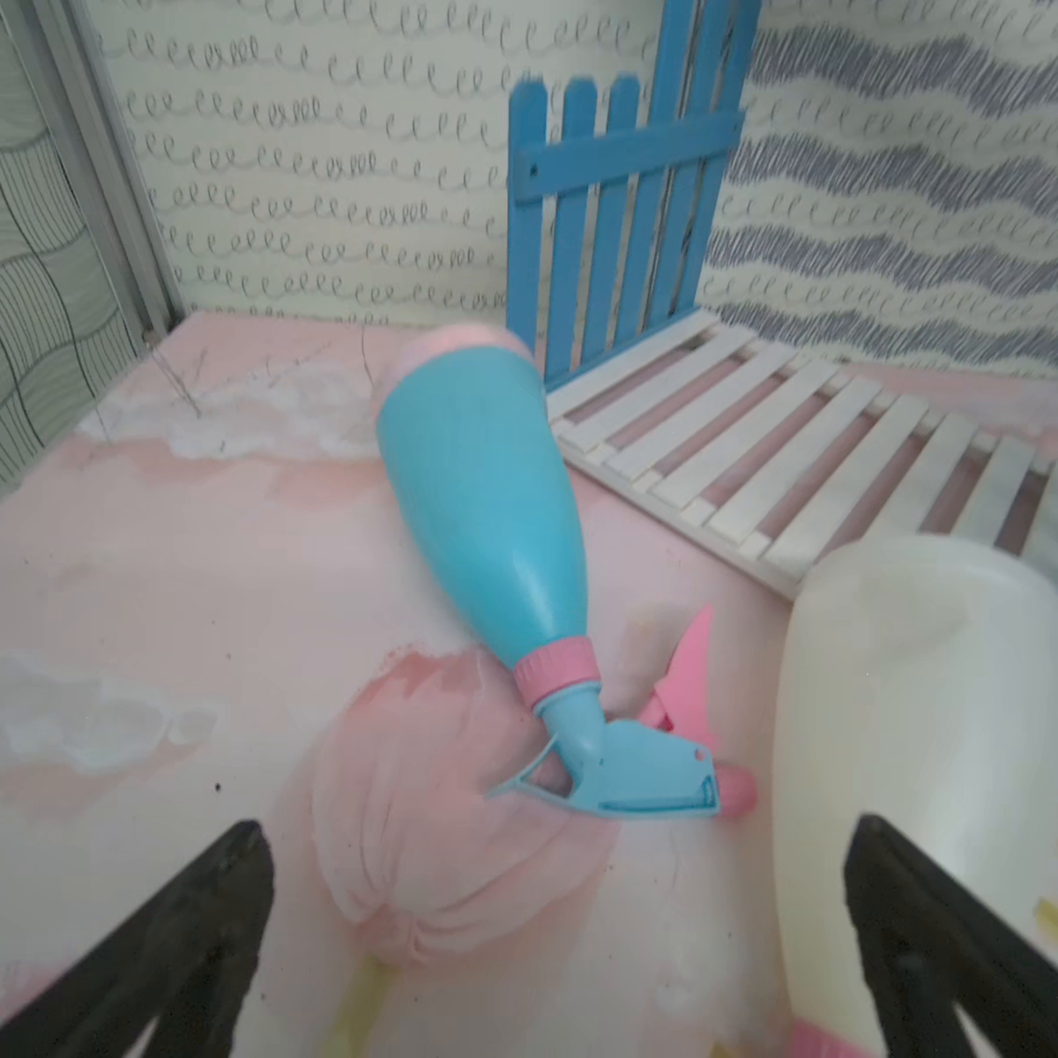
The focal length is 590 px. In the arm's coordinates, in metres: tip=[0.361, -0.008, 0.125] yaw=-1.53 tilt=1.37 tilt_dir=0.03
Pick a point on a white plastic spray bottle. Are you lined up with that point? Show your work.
White plastic spray bottle: at (924, 733)
Spot straight below the gripper: (540, 1043)
Error right in the picture ≈ 0.103 m
Error up in the picture ≈ 0.051 m
Picture right, in the arm's axes = (cos(yaw), sin(yaw)) = (cos(-1.53), sin(-1.53)) = (0.041, -0.999)
Picture up, in the arm's axes = (-sin(yaw), cos(yaw)) = (0.999, 0.041)
Move = error right × picture right + error up × picture up = 0.103 × (0.041, -0.999) + 0.051 × (0.999, 0.041) = (0.055, -0.101) m
New position = tip + move = (0.361, -0.008) + (0.055, -0.101) = (0.416, -0.109) m
Distance to move = √(0.055² + (-0.101)²) = 0.115 m
Lined up (within 0.02 m)? 0.115 ≥ 0.02, so no
